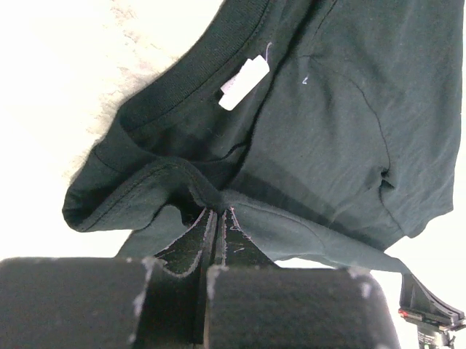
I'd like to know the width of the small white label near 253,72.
That'd be about 0.012 meters.
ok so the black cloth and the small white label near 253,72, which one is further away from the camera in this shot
The farther one is the black cloth.
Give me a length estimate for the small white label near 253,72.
0.035 meters, roughly.
